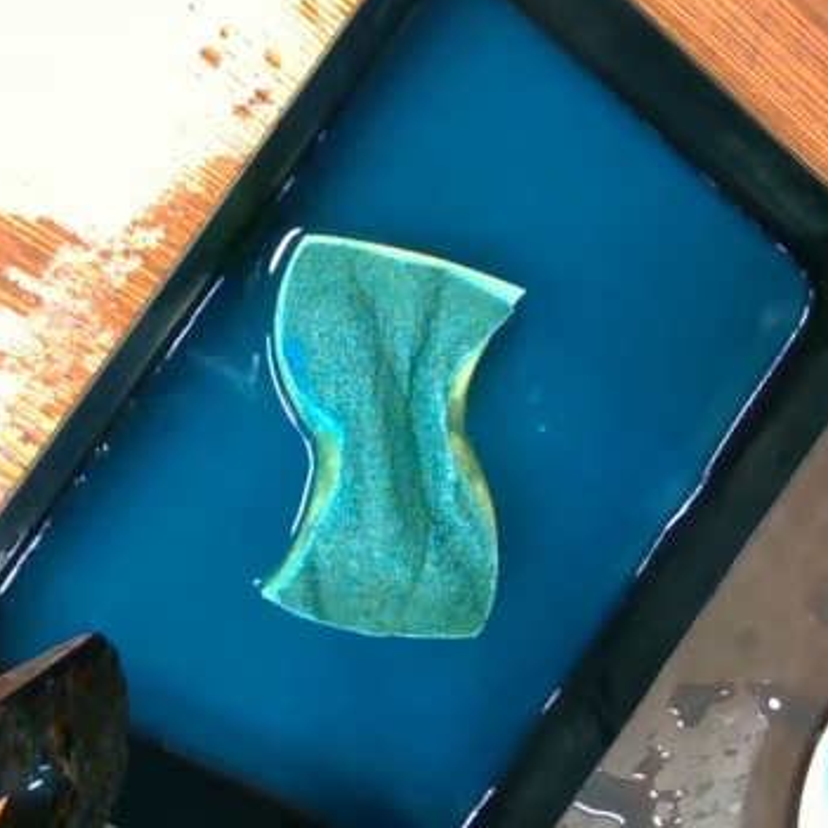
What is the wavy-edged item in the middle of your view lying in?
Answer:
A tray of blue liquid
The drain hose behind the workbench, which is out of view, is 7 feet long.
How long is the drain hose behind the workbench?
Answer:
The drain hose is 7 feet long.
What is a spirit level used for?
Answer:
A spirit level is used to check whether a surface is perfectly horizontal or vertical.
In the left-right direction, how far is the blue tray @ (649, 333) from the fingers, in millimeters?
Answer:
right 49
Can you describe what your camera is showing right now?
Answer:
A green, sponge-like piece with curved sides sits in a black tray of blue liquid, with a wood-grain surface beside the tray and a wet grey surface at the lower right.
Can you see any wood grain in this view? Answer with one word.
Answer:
Yes
